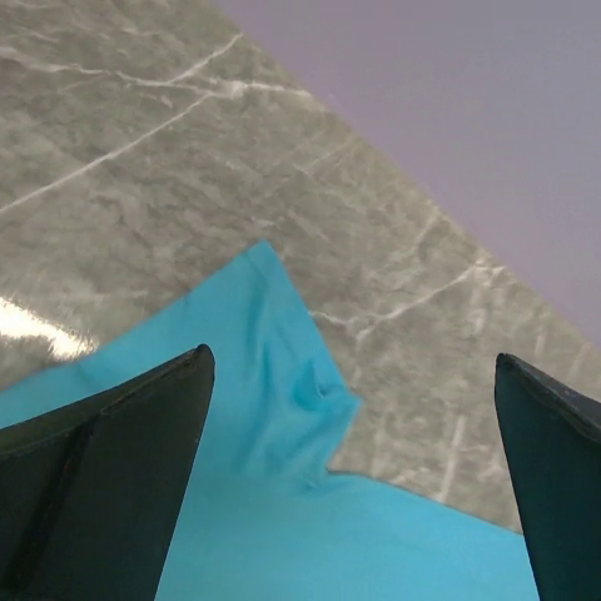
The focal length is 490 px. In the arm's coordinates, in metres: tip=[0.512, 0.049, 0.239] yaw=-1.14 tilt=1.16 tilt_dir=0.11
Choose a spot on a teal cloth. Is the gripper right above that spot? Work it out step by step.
Teal cloth: pixel (277, 529)
Spot straight below the gripper: (167, 374)
Gap right in the picture: about 0.087 m
Gap up in the picture: about -0.110 m
Picture right, in the arm's axes = (cos(yaw), sin(yaw)) = (cos(-1.14), sin(-1.14)) = (0.418, -0.909)
Picture up, in the arm's axes = (-sin(yaw), cos(yaw)) = (0.909, 0.418)
Move = gap right * picture right + gap up * picture up = 0.087 * (0.418, -0.909) + (-0.110) * (0.909, 0.418) = (-0.064, -0.125) m
Goal = tip + move = (0.512, 0.049) + (-0.064, -0.125) = (0.448, -0.076) m
Distance to move = sqrt((-0.064)^2 + (-0.125)^2) = 0.140 m
Lined up (within 0.02 m)? 0.140 >= 0.02, so no
